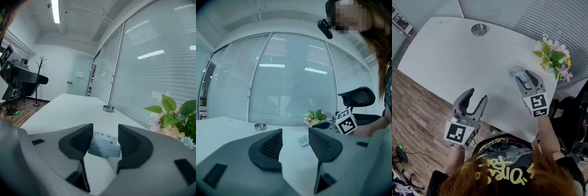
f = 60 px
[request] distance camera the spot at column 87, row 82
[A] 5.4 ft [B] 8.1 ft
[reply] [B]
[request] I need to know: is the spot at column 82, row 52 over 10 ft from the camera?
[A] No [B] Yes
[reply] [A]
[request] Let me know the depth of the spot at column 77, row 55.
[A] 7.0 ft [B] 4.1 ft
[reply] [A]
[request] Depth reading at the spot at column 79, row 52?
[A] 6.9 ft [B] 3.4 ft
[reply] [A]
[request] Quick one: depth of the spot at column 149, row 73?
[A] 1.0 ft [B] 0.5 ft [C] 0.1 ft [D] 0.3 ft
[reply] [A]
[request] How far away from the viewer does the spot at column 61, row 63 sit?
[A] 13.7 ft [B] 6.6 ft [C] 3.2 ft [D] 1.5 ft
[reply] [B]
